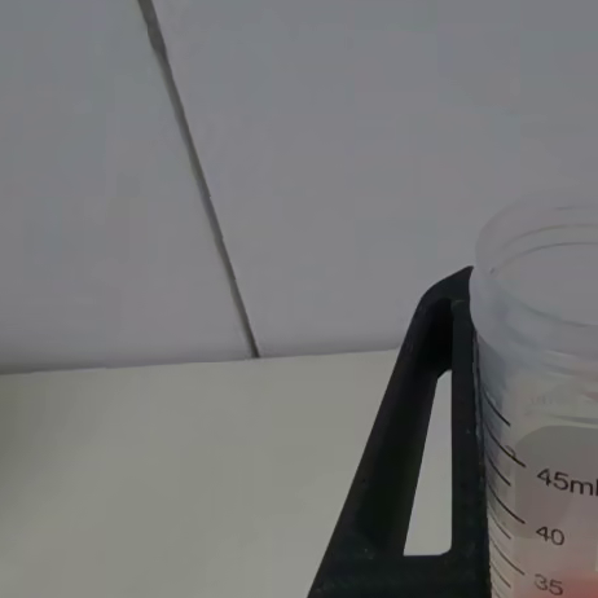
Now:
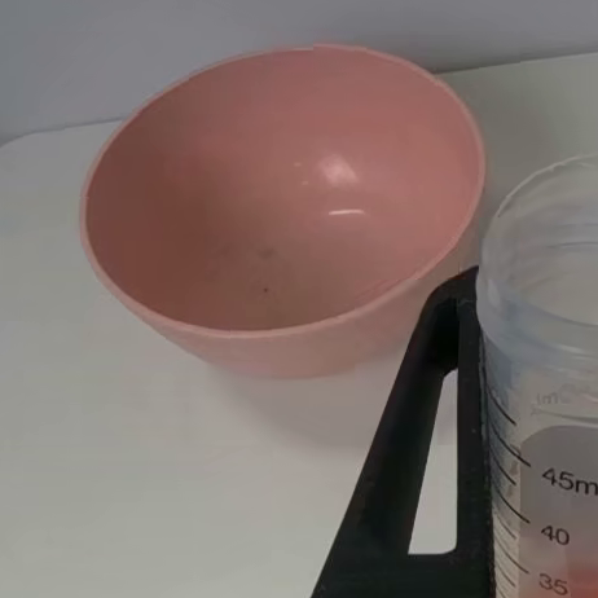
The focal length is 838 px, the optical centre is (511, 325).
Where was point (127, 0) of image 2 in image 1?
out of view
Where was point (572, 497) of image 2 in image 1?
moved
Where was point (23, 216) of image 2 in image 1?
out of view
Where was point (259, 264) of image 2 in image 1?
out of view
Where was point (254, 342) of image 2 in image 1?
out of view
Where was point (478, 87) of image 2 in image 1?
out of view
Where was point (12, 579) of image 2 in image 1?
out of view
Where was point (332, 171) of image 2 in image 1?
out of view
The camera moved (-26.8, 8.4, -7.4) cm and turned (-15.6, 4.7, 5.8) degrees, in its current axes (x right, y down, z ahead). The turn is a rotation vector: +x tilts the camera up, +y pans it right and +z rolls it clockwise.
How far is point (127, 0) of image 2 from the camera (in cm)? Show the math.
Same point in image 1: out of view, so can't triangulate
Depth by eye ≈ 38.8 cm
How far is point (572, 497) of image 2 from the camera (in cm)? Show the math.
Same point in image 1: it moved, so can't triangulate
Depth by eye ≈ 10.6 cm
